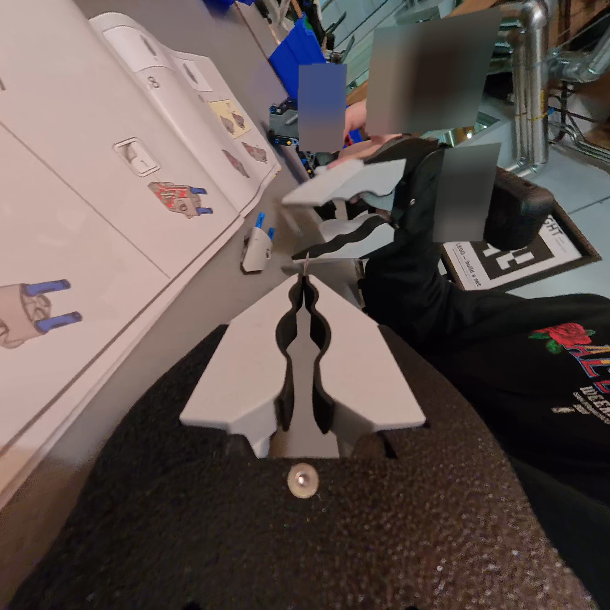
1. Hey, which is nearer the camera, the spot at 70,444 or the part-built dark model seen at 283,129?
The spot at 70,444
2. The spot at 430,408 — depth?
6.8 centimeters
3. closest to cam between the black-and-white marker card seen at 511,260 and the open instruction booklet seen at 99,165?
The open instruction booklet
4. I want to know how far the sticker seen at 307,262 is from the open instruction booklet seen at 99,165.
13.9 centimeters
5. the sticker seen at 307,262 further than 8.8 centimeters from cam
Yes
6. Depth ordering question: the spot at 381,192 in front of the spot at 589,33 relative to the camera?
Yes
